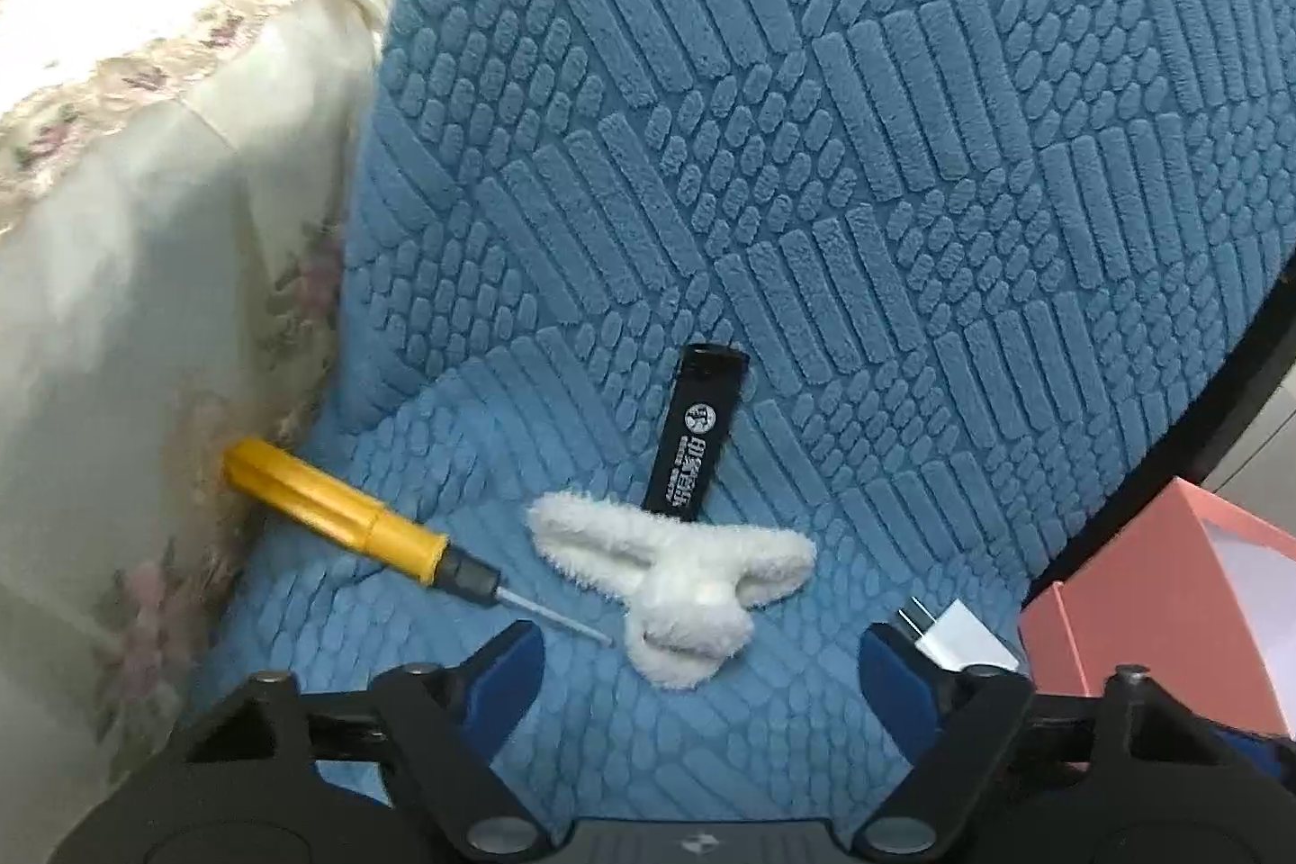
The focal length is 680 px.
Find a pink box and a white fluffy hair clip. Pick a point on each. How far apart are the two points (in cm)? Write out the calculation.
Pink box: pixel (1162, 597), depth ≈ 24.4 cm
White fluffy hair clip: pixel (687, 580), depth ≈ 23.1 cm
Difference across the image ≈ 20.9 cm
Depth difference = 24.4 - 23.1 = 1.3 cm
Total distance = sqrt(difference across the image^2 + depth difference^2) = sqrt(20.9^2 + 1.3^2) = 20.9 cm
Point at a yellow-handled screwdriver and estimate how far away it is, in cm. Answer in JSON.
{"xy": [317, 499], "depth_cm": 21.1}
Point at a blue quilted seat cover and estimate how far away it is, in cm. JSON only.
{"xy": [986, 183], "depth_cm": 20.1}
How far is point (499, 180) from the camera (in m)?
0.206
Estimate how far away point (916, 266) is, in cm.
22.6
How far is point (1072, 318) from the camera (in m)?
0.231
